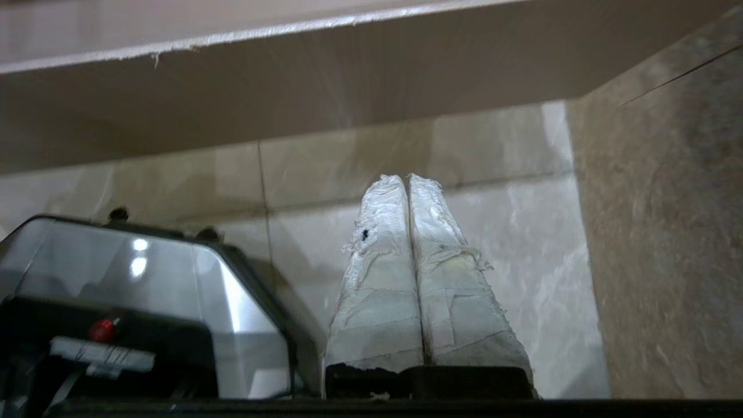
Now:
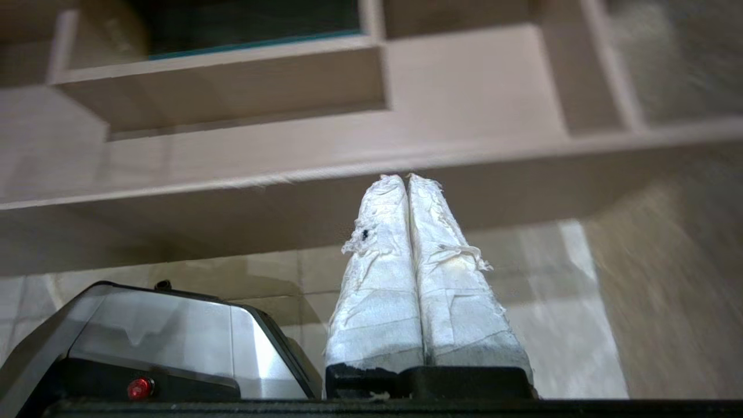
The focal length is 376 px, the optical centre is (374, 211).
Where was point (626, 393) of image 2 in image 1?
[592, 294]
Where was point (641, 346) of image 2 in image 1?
[613, 251]
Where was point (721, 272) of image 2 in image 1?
[712, 187]
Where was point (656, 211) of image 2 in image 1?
[654, 116]
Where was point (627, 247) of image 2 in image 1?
[615, 153]
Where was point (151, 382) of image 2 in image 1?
[115, 322]
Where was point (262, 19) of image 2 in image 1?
out of view
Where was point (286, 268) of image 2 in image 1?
[251, 183]
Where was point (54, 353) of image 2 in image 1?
[3, 298]
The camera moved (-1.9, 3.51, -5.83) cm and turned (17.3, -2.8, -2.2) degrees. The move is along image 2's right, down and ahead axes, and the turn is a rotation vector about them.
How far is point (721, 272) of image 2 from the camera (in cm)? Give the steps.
In image 1: (712, 187)
Lens distortion: small
Corrected for the turn = (712, 187) rotated by (-17.3, 2.8, 2.2) degrees = (757, 319)
Shift in y = 319 - 272 = 47 px
Pixels from centre = 319 - 211 = 108 px
Depth = (focal length * move down - pixels from centre * move ahead) / shift = (376 * 3.51 - 108 * (-5.83)) / 47 = (1319.76 - (-629.64)) / 47 = 1949.4 / 47 = 41.5 cm
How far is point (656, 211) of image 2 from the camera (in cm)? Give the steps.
In image 1: (654, 116)
Lens distortion: small
Corrected for the turn = (654, 116) rotated by (-17.3, 2.8, 2.2) degrees = (677, 241)
Shift in y = 241 - 211 = 30 px
Pixels from centre = 241 - 211 = 30 px
Depth = (focal length * move down - pixels from centre * move ahead) / shift = (376 * 3.51 - 30 * (-5.83)) / 30 = (1319.76 - (-174.9)) / 30 = 1494.66 / 30 = 49.8 cm
